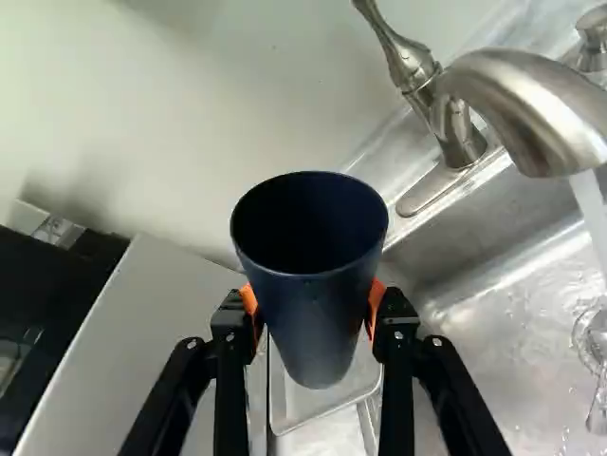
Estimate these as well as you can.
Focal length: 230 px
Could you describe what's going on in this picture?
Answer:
A black gripper with orange pads is holding up a dark blue cup beside a stainless steel sink. A brushed metal faucet is at the upper right, with water running into the basin. A pale wall and a light-coloured surface fill the left side.
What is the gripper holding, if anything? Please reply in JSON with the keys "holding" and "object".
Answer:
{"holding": true, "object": "dark blue cup"}
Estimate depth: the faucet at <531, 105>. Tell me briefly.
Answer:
The z-distance from the camera to the faucet at <531, 105> is 118 millimeters.
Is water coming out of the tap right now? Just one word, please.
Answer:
Yes
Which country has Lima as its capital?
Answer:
Lima is the capital of Peru.
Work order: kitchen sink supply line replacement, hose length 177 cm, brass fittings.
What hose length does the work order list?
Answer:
The work order lists a hose length of 177 cm.
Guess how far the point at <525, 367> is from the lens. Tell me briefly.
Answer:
The distance from the camera to the point at <525, 367> is 350 millimeters.
